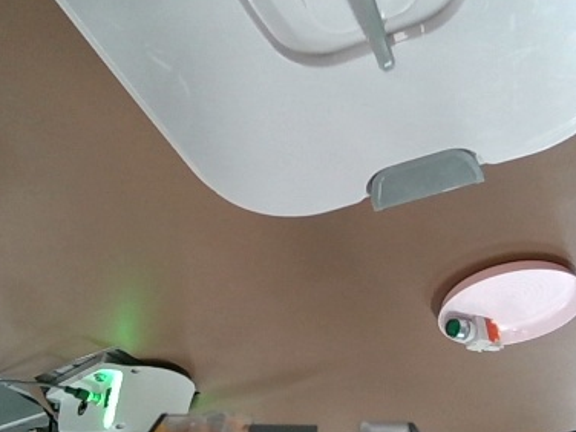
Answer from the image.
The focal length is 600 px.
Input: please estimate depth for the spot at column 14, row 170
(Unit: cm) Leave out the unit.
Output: 53.1
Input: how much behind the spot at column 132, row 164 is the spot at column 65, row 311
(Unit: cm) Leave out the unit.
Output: 18.3
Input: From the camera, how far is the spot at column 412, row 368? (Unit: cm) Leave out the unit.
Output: 88.0
